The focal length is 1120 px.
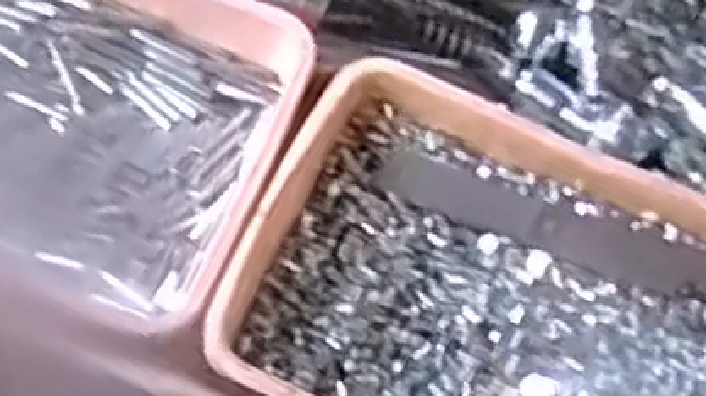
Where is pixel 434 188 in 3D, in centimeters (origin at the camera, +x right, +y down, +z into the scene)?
(3.0, -0.3, 42.5)

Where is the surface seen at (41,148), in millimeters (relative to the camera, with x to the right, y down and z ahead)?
(-120, -19, 424)

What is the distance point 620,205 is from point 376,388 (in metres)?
0.12

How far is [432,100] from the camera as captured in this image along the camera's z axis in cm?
42.8

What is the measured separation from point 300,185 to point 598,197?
11.3 cm

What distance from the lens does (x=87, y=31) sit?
1.452ft

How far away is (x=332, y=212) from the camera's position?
41.4 centimetres

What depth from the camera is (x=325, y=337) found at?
39.5 centimetres

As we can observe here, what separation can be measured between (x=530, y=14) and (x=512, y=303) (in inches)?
5.00

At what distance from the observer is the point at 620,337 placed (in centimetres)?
41.4

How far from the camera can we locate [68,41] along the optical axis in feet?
1.44

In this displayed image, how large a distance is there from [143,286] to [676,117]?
0.682 feet

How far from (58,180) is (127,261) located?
0.143ft

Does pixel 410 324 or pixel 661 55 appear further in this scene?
pixel 661 55

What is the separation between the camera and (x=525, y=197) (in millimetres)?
421

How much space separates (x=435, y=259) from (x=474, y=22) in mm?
118

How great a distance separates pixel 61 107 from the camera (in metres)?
0.43

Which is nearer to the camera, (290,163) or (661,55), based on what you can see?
(290,163)

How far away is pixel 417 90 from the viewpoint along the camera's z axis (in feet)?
1.41

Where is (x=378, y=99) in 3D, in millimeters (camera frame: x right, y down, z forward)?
(9, -37, 429)
